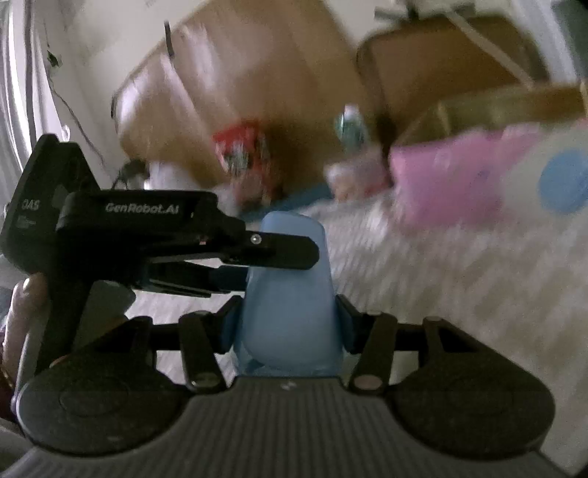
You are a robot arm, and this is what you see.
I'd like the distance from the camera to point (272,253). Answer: 128 millimetres.
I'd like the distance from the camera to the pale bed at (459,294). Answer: 140 millimetres.
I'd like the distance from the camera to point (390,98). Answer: 440 millimetres.
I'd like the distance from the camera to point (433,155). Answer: 170 millimetres.
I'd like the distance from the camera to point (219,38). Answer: 493 millimetres.
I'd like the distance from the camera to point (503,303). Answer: 110 millimetres.
